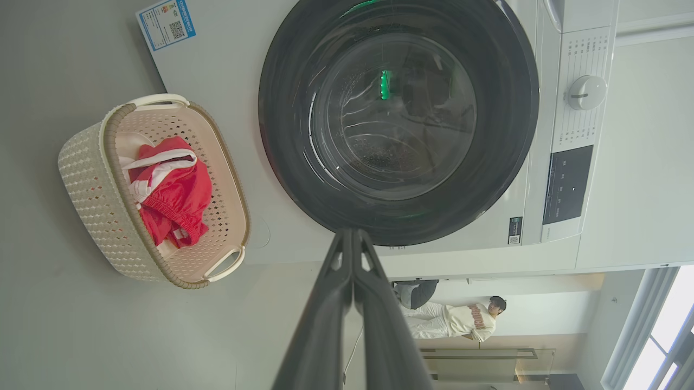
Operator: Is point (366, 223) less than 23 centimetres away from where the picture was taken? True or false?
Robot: False
